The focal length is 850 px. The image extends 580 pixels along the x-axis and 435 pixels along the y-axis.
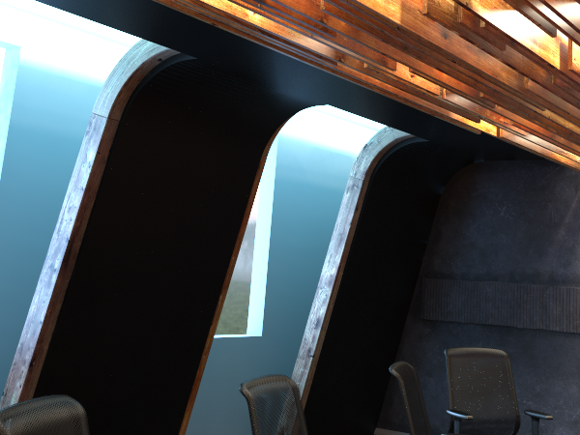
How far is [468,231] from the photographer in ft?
31.3

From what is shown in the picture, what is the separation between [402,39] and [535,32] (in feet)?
2.36

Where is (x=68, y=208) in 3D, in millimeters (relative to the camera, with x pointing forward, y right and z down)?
(5965, -1503, -76)

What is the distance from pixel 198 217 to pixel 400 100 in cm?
192

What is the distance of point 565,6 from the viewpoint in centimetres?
374

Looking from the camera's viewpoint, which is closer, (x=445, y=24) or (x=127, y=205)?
(x=445, y=24)

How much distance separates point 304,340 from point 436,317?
1765mm

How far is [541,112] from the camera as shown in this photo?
5.98 m

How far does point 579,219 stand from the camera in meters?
8.79

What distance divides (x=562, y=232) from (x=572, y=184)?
520 mm

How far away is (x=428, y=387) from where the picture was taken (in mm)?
9685

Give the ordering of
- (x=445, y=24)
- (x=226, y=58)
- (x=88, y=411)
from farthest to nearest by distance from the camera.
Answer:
(x=88, y=411) → (x=226, y=58) → (x=445, y=24)

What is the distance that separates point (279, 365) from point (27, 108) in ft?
13.4

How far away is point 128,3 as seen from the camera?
175 inches

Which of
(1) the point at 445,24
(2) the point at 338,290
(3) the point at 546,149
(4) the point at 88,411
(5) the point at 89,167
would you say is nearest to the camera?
(1) the point at 445,24

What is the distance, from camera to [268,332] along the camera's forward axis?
9.24 m

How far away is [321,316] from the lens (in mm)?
8630

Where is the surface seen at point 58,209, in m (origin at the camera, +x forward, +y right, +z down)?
(7.02, -1.85, -0.08)

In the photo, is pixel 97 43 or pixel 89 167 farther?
pixel 97 43

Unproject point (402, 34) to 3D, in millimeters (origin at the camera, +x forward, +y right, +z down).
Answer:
(4217, 571, -925)

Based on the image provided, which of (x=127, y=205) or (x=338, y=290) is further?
(x=338, y=290)

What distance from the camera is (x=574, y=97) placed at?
5.30 m

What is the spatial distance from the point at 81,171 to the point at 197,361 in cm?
210
